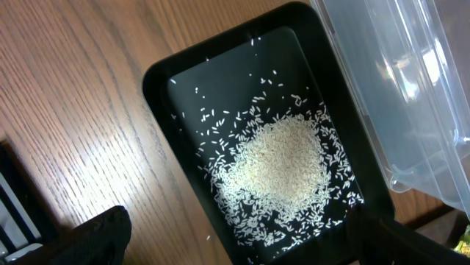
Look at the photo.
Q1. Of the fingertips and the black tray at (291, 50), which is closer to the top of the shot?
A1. the black tray at (291, 50)

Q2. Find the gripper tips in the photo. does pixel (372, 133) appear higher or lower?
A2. higher

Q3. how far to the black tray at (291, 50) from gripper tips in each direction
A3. right 6.1cm, then up 3.7cm, then forward 21.1cm

